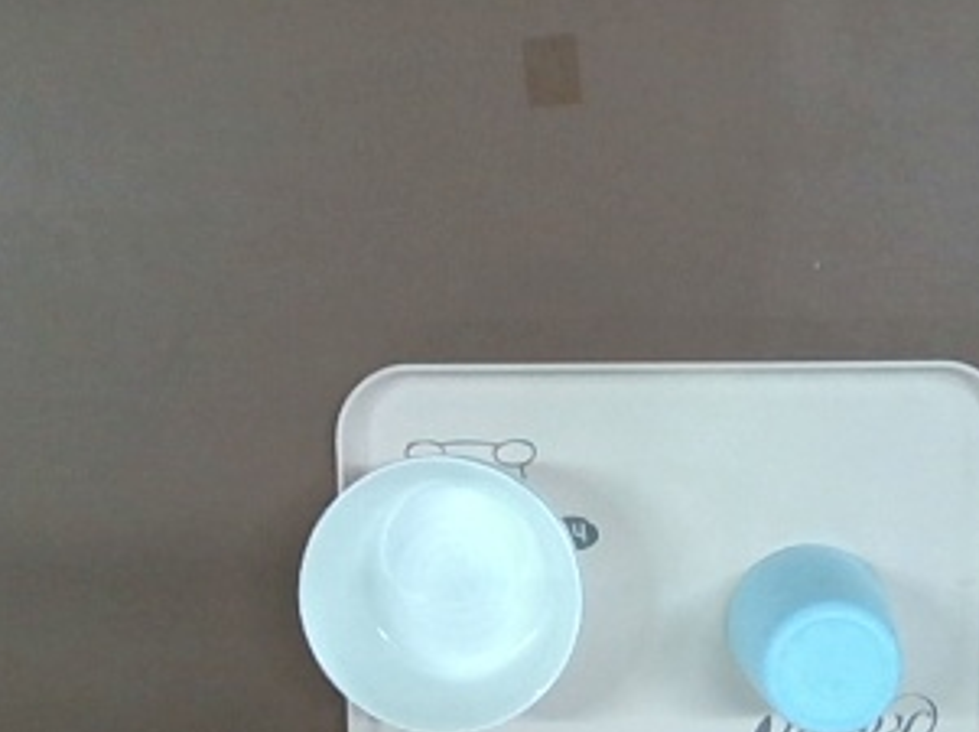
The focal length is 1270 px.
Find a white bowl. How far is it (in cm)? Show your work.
Pixel: (440, 600)
Edges: (300, 596), (583, 596)
Size in pixels = 583 - 300 = 283 px
Physical size ≈ 11.9 cm
Depth = focal length * physical size / size in pixels = 1270 * 11.9 / 283 = 53.4 cm
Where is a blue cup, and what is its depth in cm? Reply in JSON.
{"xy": [814, 639], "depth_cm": 50.0}
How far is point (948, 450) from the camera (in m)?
0.573
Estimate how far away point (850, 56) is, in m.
0.551
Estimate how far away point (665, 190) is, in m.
0.560
